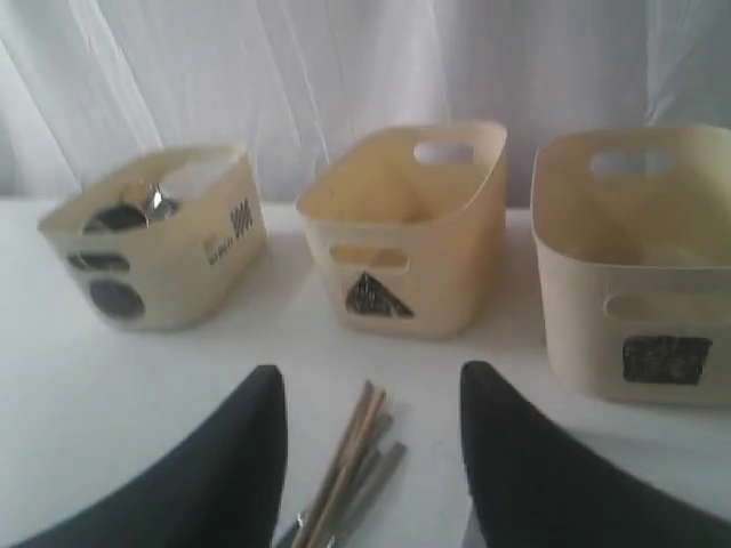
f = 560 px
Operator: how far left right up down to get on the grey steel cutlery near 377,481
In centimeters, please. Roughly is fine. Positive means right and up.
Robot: +1, -24
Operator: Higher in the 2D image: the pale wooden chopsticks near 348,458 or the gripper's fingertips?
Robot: The gripper's fingertips.
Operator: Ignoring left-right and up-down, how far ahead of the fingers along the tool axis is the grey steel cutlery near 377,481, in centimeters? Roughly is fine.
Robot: 24
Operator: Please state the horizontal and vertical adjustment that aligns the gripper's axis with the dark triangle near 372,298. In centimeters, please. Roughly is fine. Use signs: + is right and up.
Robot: +1, -16
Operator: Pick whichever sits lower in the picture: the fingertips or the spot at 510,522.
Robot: The spot at 510,522.
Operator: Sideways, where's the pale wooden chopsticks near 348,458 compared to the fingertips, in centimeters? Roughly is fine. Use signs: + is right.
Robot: -1
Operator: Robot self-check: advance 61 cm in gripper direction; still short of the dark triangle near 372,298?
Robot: No.
